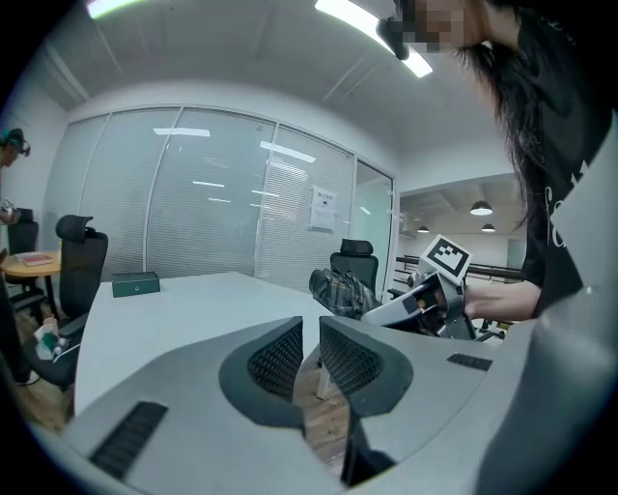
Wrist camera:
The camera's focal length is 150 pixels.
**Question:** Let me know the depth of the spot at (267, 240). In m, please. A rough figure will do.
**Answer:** 1.4 m

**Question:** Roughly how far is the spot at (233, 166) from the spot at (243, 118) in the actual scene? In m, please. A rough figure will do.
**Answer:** 0.6 m

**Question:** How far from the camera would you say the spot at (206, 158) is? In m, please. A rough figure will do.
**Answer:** 1.1 m

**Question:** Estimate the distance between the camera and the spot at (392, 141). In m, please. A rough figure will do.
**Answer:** 2.2 m

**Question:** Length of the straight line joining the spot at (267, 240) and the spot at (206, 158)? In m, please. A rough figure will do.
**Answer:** 1.0 m

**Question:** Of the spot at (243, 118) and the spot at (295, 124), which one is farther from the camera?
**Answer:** The spot at (295, 124)

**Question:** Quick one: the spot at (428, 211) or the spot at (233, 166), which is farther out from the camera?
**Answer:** The spot at (428, 211)

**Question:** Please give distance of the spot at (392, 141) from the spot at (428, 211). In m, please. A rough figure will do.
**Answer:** 1.5 m

